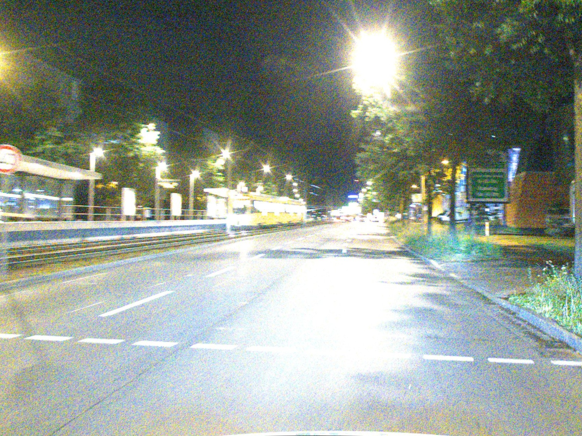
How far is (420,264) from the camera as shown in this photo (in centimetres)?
2030

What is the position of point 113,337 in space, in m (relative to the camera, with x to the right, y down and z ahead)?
(-2.23, 1.44, 7.50)

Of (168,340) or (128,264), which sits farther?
(128,264)

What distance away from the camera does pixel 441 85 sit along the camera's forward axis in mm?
23169

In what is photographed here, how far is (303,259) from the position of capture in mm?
21266

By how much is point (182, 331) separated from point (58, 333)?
5.09 feet

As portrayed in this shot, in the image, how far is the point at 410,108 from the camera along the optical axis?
88.5ft

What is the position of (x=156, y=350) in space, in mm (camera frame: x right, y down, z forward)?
(-1549, 1459, 6852)

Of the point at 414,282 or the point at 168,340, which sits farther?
the point at 414,282

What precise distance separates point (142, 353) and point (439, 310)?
5.45m

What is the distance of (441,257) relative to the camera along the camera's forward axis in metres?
21.9

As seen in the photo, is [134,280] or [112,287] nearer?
[112,287]

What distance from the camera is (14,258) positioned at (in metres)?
20.7

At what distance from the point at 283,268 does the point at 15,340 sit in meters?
11.2

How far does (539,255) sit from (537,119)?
216 inches

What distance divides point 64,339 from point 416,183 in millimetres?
50241

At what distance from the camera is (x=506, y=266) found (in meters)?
17.7

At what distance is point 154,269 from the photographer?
637 inches

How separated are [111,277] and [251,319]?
6.21 metres

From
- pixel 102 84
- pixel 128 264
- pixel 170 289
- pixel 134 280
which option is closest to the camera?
pixel 170 289

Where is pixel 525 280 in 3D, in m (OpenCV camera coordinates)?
(5.77, 1.47, 14.28)

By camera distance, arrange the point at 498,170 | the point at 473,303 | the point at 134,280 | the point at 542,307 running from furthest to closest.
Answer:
1. the point at 498,170
2. the point at 134,280
3. the point at 473,303
4. the point at 542,307

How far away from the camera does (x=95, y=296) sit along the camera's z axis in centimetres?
1091
